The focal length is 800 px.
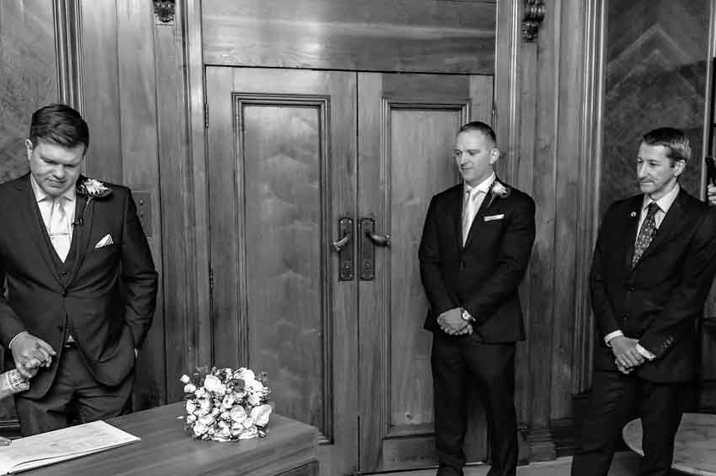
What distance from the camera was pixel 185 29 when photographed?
396 centimetres

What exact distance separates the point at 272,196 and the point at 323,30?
2.89 feet

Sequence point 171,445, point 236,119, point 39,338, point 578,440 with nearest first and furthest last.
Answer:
point 171,445 → point 39,338 → point 578,440 → point 236,119

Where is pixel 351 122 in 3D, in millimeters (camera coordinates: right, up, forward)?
(-35, 597, 4223)

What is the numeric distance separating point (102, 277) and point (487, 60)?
2401mm

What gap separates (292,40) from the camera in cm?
411

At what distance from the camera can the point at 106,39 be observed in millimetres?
3844

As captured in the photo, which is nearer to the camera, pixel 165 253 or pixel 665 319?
pixel 665 319

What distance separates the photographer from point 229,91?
4049 millimetres

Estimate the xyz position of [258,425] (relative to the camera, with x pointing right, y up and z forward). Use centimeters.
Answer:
(-31, -58, 243)

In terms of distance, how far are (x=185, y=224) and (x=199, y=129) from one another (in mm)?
473

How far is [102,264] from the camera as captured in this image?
9.85 ft

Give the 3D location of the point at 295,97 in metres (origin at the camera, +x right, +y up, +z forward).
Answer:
(-0.32, 0.71, 4.14)

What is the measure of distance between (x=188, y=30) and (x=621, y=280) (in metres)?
2.35

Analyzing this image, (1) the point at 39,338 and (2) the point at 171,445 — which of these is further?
(1) the point at 39,338

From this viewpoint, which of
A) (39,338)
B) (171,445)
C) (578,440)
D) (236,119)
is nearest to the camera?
(171,445)

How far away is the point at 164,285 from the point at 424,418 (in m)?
1.59

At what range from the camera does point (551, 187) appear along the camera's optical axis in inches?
175

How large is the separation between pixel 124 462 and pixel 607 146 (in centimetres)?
333

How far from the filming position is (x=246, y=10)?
4.04 m

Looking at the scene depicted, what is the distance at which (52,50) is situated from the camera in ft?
12.5

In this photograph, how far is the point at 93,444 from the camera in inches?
91.1

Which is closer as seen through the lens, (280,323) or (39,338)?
(39,338)
